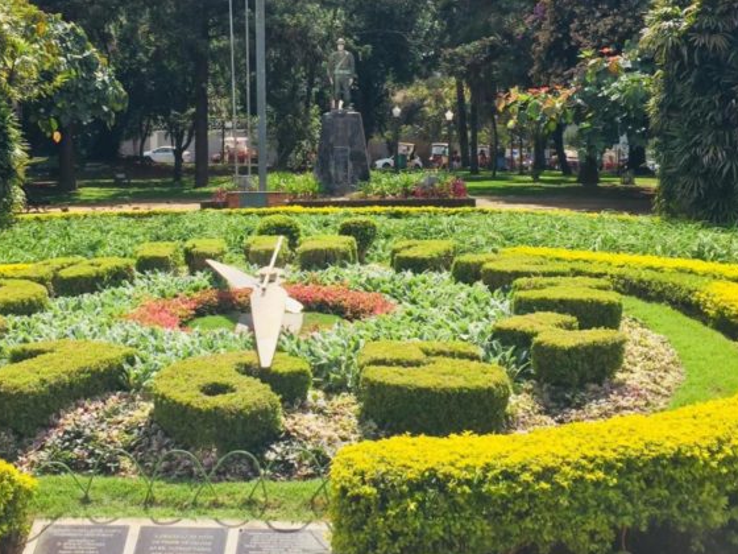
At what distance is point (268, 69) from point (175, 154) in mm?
6589

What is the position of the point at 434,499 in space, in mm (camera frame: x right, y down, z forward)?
(278, 961, 4100)

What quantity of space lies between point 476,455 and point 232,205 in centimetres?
1495

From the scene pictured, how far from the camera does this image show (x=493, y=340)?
744cm

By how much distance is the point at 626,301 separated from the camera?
9356mm

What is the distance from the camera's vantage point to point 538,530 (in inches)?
164

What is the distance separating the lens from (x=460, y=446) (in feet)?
14.6

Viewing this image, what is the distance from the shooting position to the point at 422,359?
6448 millimetres

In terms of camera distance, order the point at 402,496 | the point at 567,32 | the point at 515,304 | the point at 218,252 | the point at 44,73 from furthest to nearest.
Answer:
the point at 567,32
the point at 44,73
the point at 218,252
the point at 515,304
the point at 402,496

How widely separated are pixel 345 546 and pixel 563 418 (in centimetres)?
275

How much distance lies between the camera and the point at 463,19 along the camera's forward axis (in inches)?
1257

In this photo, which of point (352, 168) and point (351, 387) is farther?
point (352, 168)

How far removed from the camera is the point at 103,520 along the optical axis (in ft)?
14.9

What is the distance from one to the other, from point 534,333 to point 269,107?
24342 millimetres

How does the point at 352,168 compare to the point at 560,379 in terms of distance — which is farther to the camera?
the point at 352,168

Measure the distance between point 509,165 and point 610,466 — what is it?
146 feet

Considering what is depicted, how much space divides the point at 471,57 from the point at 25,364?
2383 cm

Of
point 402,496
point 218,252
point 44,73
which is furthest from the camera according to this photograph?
point 44,73

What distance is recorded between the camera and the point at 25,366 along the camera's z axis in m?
6.16

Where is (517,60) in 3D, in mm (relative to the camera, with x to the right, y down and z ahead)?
(4243, -6283, 27984)

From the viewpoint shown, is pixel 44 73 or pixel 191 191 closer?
pixel 44 73

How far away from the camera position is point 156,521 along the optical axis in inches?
180

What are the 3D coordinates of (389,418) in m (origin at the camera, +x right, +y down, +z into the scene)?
(0.12, 0.88, 5.89)
